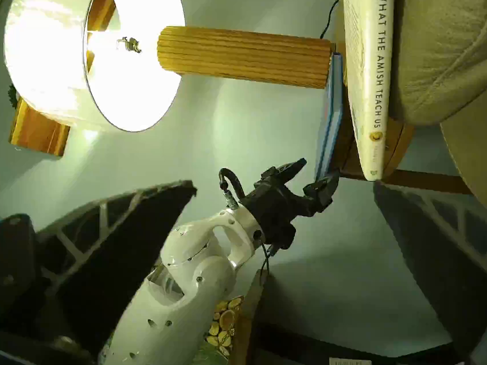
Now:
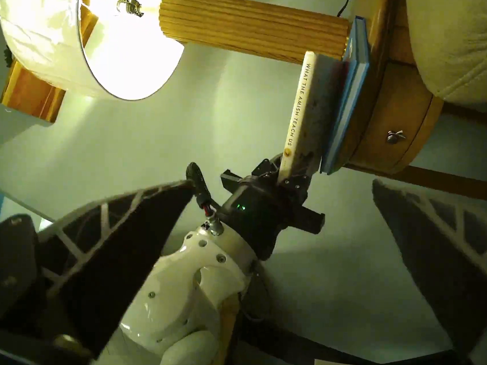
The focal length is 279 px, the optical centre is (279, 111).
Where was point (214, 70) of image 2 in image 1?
[210, 94]
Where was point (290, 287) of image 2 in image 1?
[301, 294]
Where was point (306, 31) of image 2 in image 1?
[293, 55]
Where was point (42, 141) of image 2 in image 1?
[51, 175]
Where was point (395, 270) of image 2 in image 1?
[398, 269]
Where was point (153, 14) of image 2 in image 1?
[151, 50]
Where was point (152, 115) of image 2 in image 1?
[155, 142]
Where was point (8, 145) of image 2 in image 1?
[17, 182]
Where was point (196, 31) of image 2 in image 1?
[191, 63]
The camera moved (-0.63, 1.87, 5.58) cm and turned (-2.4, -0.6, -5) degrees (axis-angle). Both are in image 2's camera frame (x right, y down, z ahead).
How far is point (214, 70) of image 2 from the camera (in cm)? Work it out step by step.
Same point in image 1: (210, 94)
Lens distortion: small
With the camera's turn undone = (210, 94) rotated by (2.4, 0.6, 5) degrees = (215, 76)
Disparity in y = 76 - 70 = 6 px, too small to triangulate
Estimated depth ≈ 98.9 cm
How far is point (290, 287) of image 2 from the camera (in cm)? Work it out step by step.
Same point in image 1: (301, 294)
Lens distortion: too large to triangulate
Estimated depth ≈ 79.0 cm
